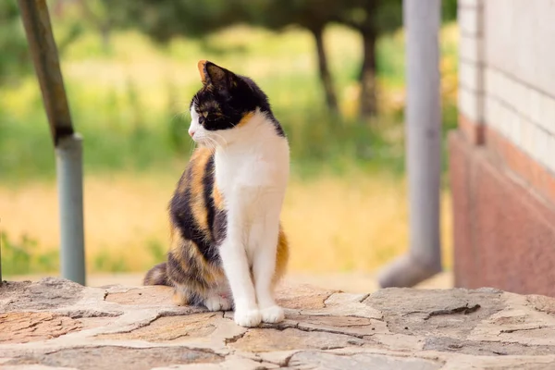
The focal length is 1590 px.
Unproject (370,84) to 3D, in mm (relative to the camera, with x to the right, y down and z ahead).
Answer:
(945, -1020, 16116)

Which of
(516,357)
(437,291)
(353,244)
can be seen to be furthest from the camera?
(353,244)

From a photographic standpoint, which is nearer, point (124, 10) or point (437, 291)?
point (437, 291)

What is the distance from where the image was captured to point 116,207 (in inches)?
586

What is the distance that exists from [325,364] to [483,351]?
0.54 m

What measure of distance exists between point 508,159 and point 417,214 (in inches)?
86.9

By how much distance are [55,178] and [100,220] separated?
92 cm

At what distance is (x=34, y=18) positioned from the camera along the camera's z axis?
20.8ft

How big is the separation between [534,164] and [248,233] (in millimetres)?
2527

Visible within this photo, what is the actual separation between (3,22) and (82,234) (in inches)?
304

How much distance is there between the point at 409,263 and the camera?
34.3 ft

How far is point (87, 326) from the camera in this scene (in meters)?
5.11

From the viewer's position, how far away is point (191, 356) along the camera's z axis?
4.55 meters

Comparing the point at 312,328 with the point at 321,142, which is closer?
the point at 312,328

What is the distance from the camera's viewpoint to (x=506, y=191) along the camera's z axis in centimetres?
777

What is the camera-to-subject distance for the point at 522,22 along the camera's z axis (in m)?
7.47

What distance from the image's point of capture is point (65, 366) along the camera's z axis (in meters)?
4.40

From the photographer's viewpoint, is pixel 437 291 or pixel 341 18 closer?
pixel 437 291

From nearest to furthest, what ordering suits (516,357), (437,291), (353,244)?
(516,357) < (437,291) < (353,244)

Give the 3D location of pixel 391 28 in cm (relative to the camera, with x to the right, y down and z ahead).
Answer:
(110, -151, 1526)

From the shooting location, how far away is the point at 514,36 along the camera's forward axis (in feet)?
25.6

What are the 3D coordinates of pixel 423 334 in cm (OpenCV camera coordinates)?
(46, 48, 505)

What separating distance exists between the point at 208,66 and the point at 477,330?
1243 millimetres
